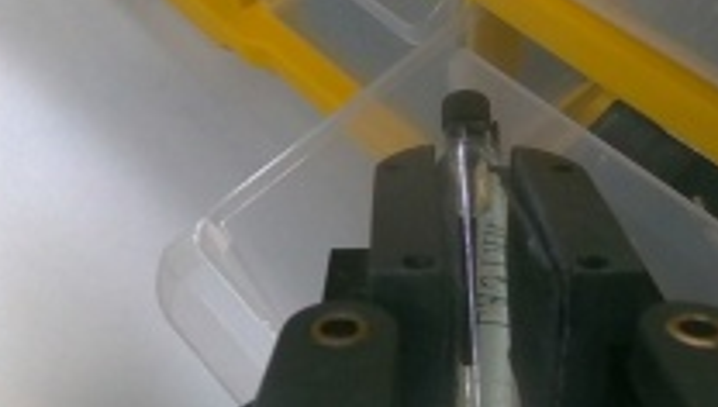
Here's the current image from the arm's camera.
the surface at [205, 343] depth from viewpoint:
13.1 cm
the surface at [163, 239] depth from viewpoint:
26.2 cm
the surface at [191, 174] depth from viewpoint:
27.6 cm
the surface at [81, 384] depth from viewpoint:
23.8 cm
the surface at [315, 191] depth from viewpoint:
14.5 cm
